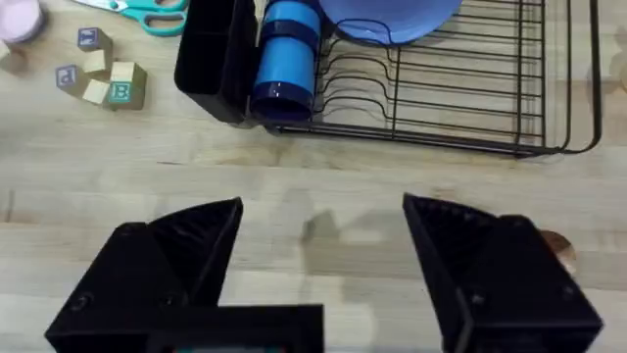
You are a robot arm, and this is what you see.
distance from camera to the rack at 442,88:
498 mm
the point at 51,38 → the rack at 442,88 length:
583 mm
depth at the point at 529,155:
465 mm
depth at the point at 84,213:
483 mm
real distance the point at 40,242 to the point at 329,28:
492 mm
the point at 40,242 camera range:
477 mm
